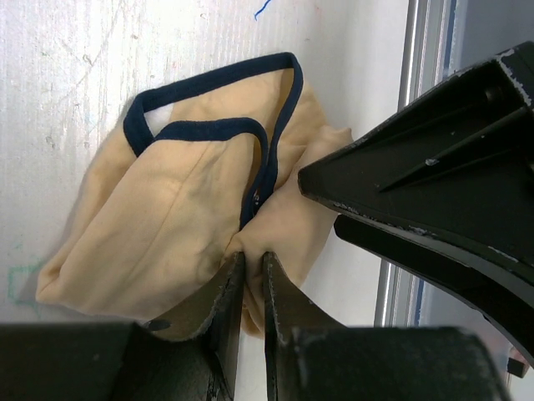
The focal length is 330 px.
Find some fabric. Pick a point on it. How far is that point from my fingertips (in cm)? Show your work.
Where the fingertips would meet: pixel (254, 257), depth ≈ 14.8 cm
Fabric: pixel (169, 196), depth ≈ 11.6 cm
Ahead = object depth - fingertip depth = 11.6 - 14.8 = -3.2 cm
Right of the fingertips ≈ -2.8 cm
Down from the fingertips ≈ -2.7 cm
Distance = √(ahead² + right² + down²) = √((-3.2)² + (-2.8)² + (-2.7)²) = 5.0 cm
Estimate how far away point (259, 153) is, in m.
0.15
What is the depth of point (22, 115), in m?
0.10
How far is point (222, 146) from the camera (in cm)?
13.5
